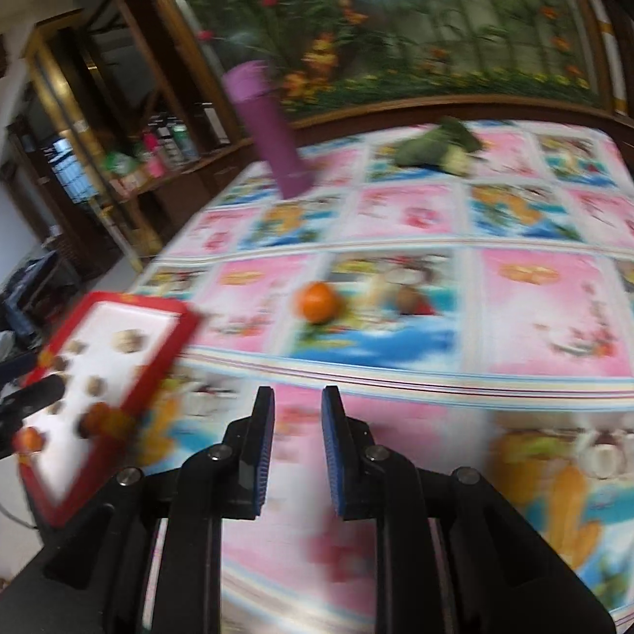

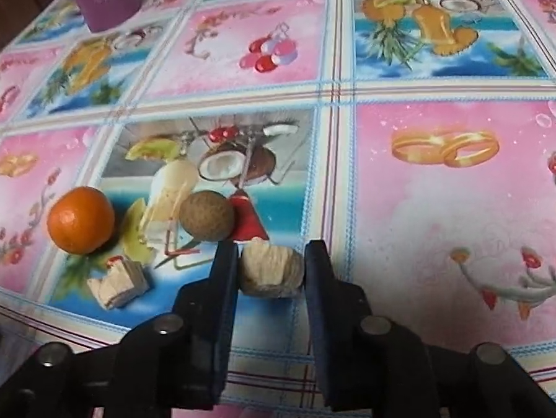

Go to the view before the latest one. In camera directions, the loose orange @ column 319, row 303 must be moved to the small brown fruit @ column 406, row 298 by 6 cm to the right, 0 cm up and 2 cm back.
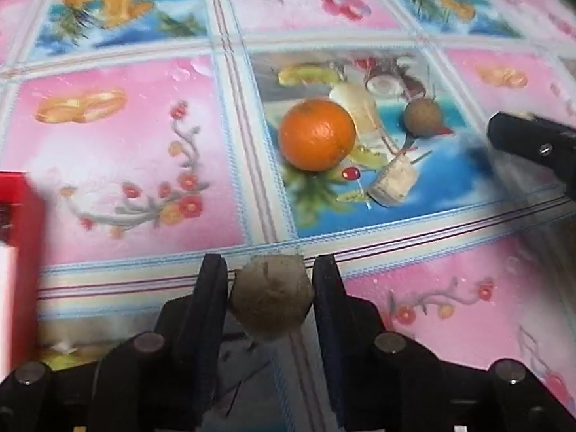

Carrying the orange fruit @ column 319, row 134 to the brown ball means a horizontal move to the right in the frame.
